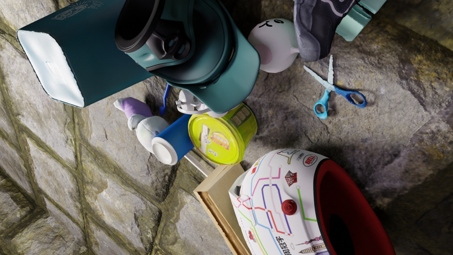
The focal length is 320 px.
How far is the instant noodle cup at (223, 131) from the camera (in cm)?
73.1
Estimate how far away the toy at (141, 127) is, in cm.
88.0
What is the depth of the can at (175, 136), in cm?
79.7
